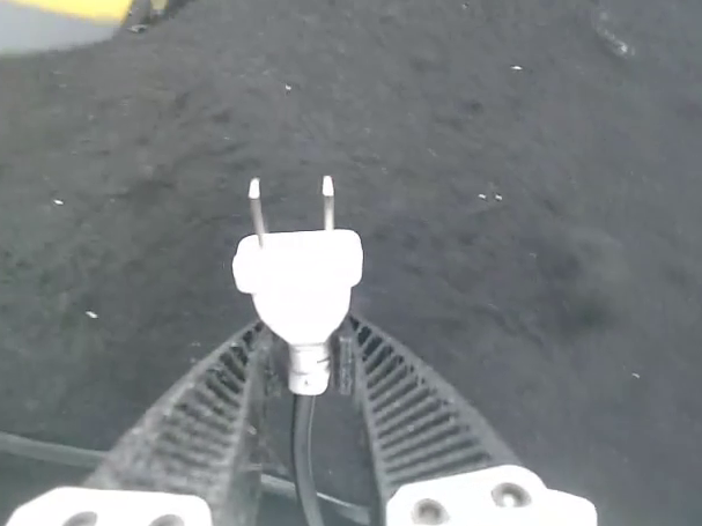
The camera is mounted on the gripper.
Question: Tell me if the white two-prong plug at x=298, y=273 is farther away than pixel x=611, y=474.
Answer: nope

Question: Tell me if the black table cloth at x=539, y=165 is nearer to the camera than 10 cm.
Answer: nope

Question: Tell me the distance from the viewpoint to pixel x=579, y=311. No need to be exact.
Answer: 20 cm

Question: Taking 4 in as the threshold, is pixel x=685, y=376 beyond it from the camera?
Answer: yep

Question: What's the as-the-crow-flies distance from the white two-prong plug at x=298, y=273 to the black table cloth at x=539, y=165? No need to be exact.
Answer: 14 cm

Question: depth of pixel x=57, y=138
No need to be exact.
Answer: 18 cm

